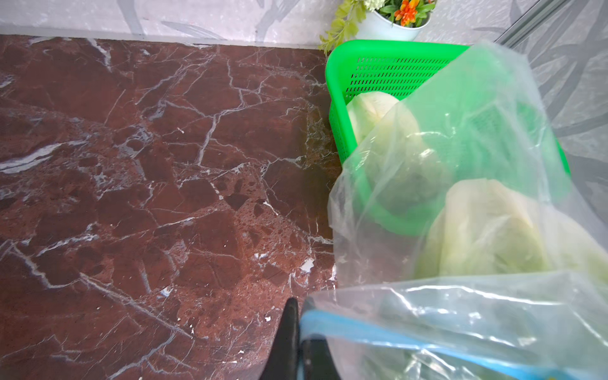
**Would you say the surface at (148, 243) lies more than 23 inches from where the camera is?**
No.

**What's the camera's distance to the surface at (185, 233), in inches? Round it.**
The depth is 11 inches.

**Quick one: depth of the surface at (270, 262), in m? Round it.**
I'd estimate 0.29 meters.

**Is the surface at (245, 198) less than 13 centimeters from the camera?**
No.

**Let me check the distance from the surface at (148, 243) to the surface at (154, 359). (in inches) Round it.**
The distance is about 5 inches.

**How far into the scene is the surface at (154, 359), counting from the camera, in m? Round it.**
It's about 0.23 meters away.

